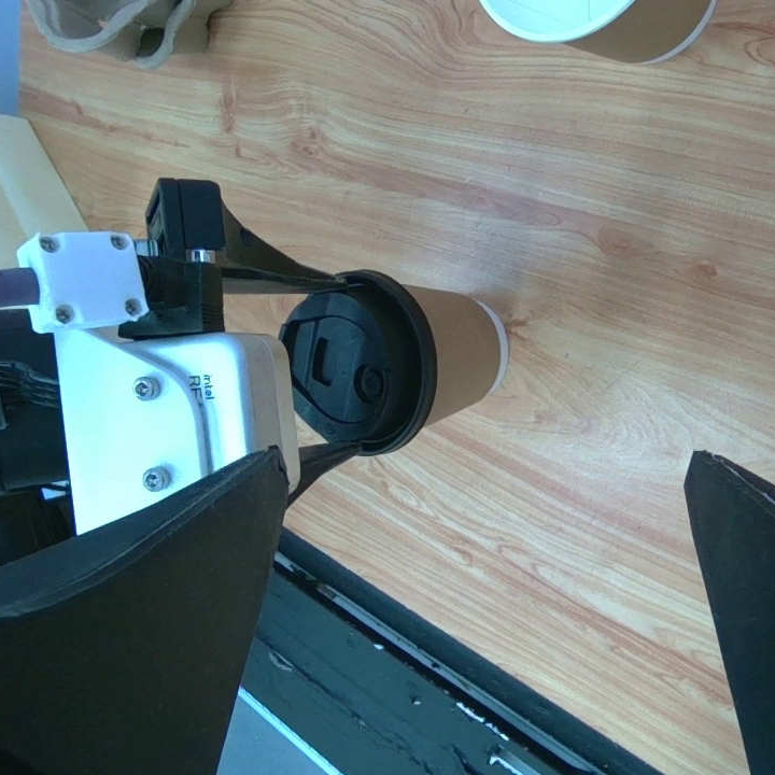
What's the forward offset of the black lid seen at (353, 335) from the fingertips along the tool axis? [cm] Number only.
13.6

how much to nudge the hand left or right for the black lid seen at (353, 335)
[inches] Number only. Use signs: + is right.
-2.4

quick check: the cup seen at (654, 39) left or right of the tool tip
right

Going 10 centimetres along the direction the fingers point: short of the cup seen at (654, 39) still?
Yes.

